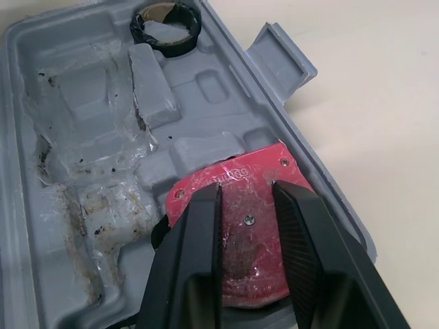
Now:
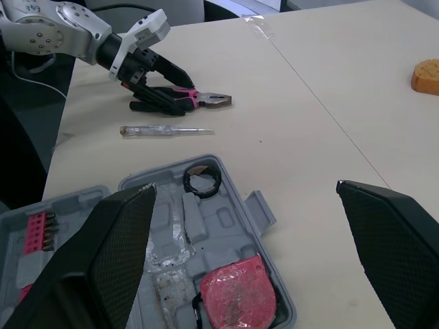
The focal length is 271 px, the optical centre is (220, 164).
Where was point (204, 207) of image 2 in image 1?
[171, 70]
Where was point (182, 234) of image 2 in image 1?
[131, 116]
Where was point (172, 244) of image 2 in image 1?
[113, 135]
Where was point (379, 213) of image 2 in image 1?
on the gripper
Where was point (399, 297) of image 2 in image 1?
on the gripper
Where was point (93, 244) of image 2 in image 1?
on the gripper
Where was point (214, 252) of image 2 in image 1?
[193, 143]
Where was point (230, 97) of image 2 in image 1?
out of view
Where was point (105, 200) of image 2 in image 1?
on the gripper
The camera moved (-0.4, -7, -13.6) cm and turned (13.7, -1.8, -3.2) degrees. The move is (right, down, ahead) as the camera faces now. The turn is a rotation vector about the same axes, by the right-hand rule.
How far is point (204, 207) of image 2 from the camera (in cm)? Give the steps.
Same point in image 1: (171, 70)
Lens distortion: small
With the camera's turn undone = (171, 70) rotated by (-13.7, 1.8, 3.2) degrees = (185, 136)
Parallax in y = 136 - 207 = -71 px
Pixels from centre = 136 - 164 = -28 px
Depth = (focal length * move down - pixels from centre * move ahead) / parallax = (271 * (-7) - (-28) * (-13.6)) / (-71) = (-1897 - 380.8) / (-71) = -2277.8 / (-71) = 32.1 cm
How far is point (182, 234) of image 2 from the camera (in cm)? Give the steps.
Same point in image 1: (131, 116)
Lens distortion: small
With the camera's turn undone = (131, 116) rotated by (-13.7, 1.8, 3.2) degrees = (143, 177)
Parallax in y = 177 - 234 = -57 px
Pixels from centre = 177 - 164 = 13 px
Depth = (focal length * move down - pixels from centre * move ahead) / parallax = (271 * (-7) - 13 * (-13.6)) / (-57) = (-1897 - (-176.8)) / (-57) = -1720.2 / (-57) = 30.2 cm
